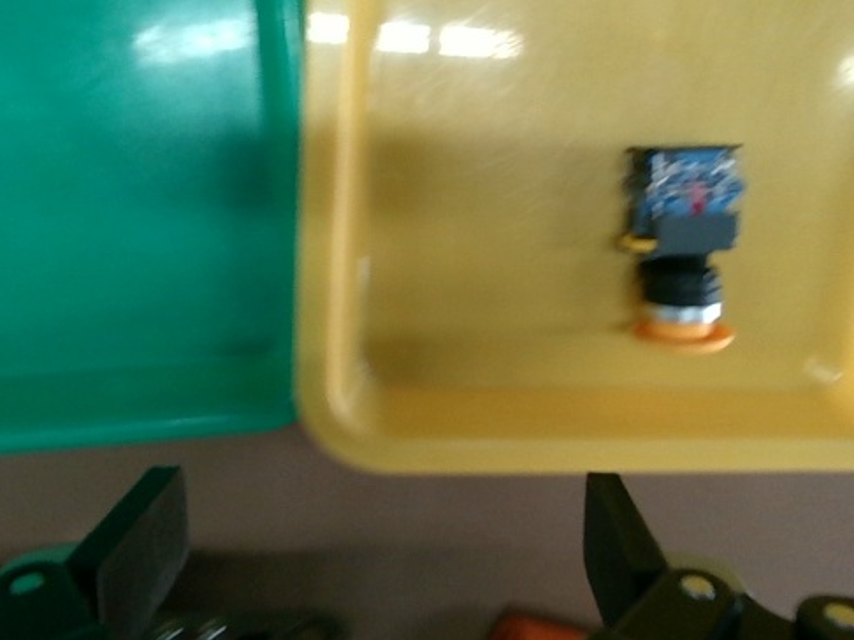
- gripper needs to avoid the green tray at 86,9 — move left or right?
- Right.
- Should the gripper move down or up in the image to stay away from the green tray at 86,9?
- Down.
